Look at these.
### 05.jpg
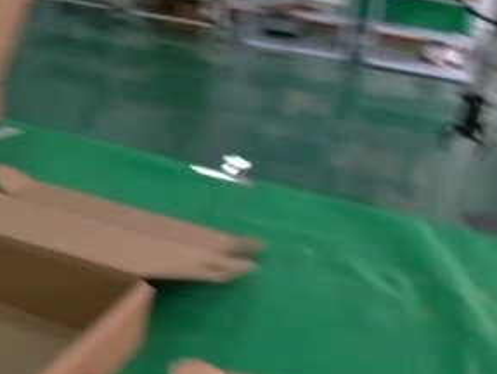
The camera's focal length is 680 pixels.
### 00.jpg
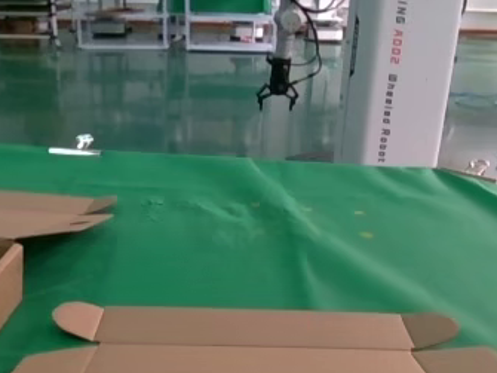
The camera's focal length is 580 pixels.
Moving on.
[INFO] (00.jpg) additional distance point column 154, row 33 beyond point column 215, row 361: 5.44m
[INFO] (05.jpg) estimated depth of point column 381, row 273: 0.67m
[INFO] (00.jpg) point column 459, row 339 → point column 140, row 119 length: 3.45m
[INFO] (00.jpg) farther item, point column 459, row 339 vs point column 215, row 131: point column 215, row 131
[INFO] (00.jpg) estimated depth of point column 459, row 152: 3.28m
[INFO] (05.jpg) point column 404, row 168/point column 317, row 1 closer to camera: point column 404, row 168
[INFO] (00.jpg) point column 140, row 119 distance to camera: 3.75m
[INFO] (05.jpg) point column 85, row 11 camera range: 6.53m
